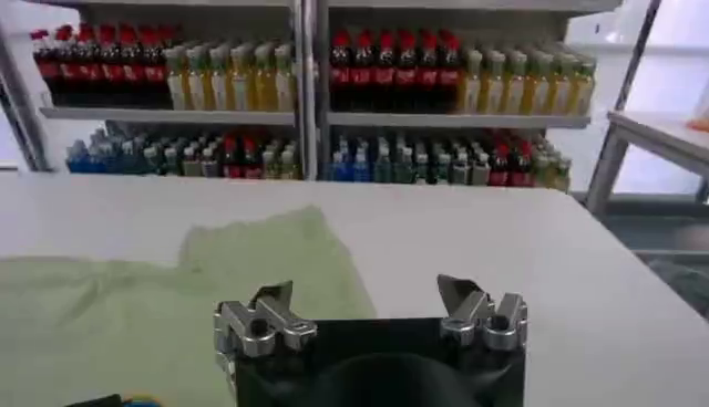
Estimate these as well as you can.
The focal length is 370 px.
Which is the more distant of the spot at pixel [638, 273] and the spot at pixel [534, 121]?
Answer: The spot at pixel [534, 121]
The spot at pixel [534, 365] — depth? A rough figure will do.
Answer: 29 cm
please estimate depth for the spot at pixel [646, 303]
A rough figure will do.
Answer: 36 cm
Compute the depth of the spot at pixel [42, 271] in camera coordinates. A rough figure will do.
Answer: 38 cm
Where along the depth axis is the spot at pixel [294, 131], counting from the camera? A rough figure will do.
Answer: 146 cm
